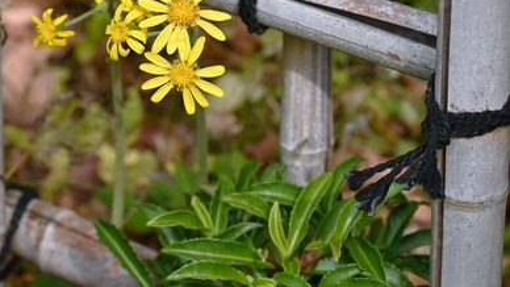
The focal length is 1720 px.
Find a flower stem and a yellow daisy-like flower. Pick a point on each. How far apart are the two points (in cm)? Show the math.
Flower stem: pixel (118, 146), depth ≈ 109.5 cm
Yellow daisy-like flower: pixel (180, 11), depth ≈ 93.2 cm
Difference in the image plane ≈ 9.0 cm
Depth difference = 109.5 - 93.2 = 16.3 cm
Straight-line distance = sqrt(difference in the image plane^2 + depth difference^2) = sqrt(9.0^2 + 16.3^2) = 18.6 cm
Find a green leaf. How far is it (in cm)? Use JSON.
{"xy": [217, 252], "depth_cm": 97.6}
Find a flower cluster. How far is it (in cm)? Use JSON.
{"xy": [146, 7], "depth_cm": 93.0}
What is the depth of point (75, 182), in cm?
137.8
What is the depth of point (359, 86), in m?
1.45
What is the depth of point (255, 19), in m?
0.99
